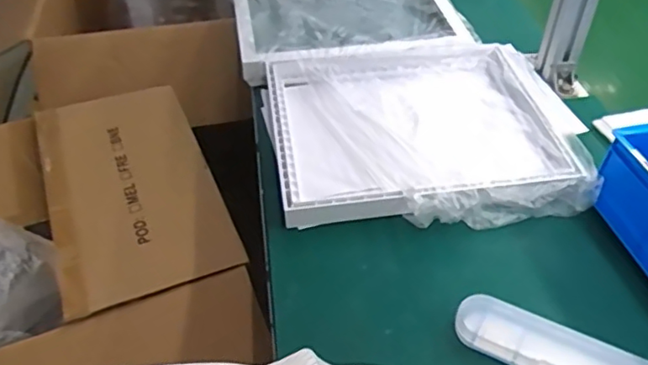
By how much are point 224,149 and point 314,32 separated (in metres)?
0.349

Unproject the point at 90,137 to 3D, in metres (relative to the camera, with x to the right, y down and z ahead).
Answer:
(-0.343, -0.066, 0.886)

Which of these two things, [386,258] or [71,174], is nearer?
[386,258]

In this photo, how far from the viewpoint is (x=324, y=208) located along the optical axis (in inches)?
22.92

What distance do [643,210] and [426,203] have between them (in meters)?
0.201

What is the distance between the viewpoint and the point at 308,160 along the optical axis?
2.195 feet

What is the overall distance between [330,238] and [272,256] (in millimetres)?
63

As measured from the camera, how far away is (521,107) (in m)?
0.691

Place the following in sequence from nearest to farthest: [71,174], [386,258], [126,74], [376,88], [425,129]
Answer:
[386,258] → [425,129] → [376,88] → [71,174] → [126,74]

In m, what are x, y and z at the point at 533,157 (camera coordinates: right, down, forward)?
(0.234, -0.028, 0.623)

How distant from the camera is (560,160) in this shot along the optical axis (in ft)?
2.011

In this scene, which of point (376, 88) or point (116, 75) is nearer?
point (376, 88)

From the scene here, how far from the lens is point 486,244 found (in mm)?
564

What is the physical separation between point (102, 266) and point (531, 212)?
49.8cm

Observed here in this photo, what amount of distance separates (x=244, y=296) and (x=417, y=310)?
0.259 metres

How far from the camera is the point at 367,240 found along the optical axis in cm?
57.7

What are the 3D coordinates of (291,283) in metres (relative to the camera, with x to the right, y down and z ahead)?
(-0.030, 0.095, 0.545)

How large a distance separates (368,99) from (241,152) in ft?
1.506

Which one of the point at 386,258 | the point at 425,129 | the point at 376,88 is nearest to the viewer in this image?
the point at 386,258

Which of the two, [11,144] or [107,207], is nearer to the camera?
[107,207]

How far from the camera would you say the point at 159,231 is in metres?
0.750

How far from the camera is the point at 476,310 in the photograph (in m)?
0.498

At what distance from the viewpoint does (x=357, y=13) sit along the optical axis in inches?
35.61
